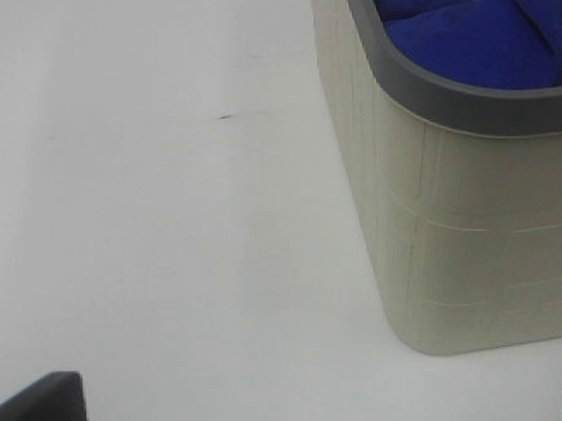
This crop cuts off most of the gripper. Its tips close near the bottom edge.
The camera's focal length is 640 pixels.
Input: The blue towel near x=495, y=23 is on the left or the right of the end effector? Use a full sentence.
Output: The lateral correction needed for the blue towel near x=495, y=23 is to the right.
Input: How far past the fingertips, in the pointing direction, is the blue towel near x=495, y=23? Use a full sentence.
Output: For the fingertips to be even with the blue towel near x=495, y=23, the arm must advance 36.4 centimetres.
